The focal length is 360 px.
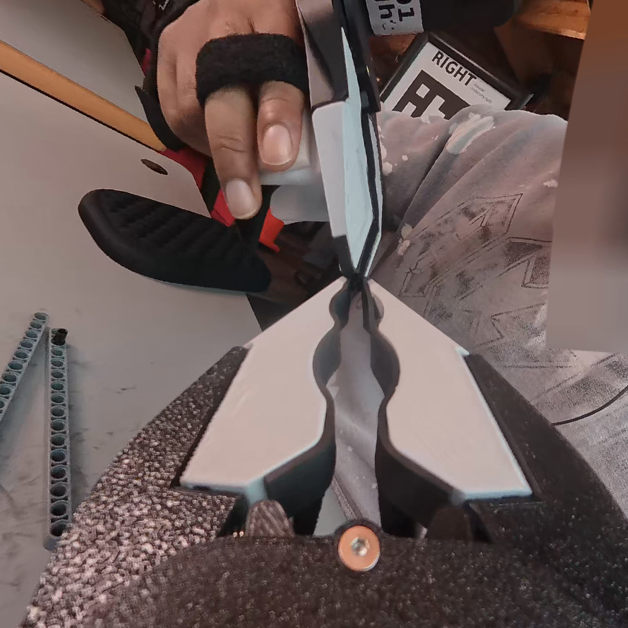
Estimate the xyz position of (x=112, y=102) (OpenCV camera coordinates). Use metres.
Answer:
(-0.283, -0.303, 0.559)

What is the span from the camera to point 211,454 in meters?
0.072

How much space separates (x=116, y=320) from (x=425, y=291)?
229mm

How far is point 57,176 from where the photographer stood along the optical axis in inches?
14.78

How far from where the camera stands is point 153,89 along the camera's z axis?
20.0 centimetres

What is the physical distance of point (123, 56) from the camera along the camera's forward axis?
91.3cm

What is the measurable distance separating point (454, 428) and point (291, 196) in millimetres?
154

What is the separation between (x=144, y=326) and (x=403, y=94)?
66.4cm

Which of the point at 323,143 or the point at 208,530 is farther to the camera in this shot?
the point at 323,143

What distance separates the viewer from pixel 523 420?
0.233 ft

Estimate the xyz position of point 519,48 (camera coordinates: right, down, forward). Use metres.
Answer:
(2.361, -3.005, 3.813)

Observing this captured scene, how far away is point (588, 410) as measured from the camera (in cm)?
18.3

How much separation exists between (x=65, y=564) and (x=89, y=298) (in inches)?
9.63

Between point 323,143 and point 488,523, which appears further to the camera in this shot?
point 323,143

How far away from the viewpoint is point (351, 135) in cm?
14.2

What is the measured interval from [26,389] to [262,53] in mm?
191

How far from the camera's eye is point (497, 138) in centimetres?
31.1

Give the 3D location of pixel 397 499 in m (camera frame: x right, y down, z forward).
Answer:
(0.018, 0.040, 0.074)

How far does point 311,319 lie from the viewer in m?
0.109

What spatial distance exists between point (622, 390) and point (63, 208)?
43.5 cm
